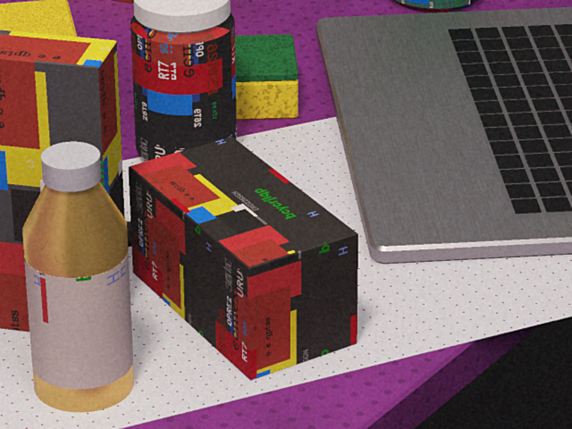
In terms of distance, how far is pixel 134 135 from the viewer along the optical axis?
1.47 m

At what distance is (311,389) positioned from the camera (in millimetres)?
1206

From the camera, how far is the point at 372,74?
4.967ft

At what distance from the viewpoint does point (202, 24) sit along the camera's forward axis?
4.491 ft

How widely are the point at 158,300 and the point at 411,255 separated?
153 millimetres

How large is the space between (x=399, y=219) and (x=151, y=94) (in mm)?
178

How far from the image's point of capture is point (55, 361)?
46.24 inches

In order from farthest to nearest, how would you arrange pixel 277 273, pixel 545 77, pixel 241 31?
pixel 241 31, pixel 545 77, pixel 277 273

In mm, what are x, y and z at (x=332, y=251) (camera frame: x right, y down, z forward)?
(25, 20, 1204)

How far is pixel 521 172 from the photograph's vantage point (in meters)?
1.39

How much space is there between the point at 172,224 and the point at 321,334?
10.4cm

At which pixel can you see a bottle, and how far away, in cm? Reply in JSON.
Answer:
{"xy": [78, 286], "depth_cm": 114.9}

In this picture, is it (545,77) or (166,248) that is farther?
(545,77)

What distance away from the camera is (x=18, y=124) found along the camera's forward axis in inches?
46.87

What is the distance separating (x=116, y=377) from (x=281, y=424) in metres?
0.09

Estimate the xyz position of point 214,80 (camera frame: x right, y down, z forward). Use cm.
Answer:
(-4.5, -8.3, 138.9)

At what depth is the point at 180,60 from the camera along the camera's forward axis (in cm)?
137.4

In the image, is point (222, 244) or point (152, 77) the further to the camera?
point (152, 77)
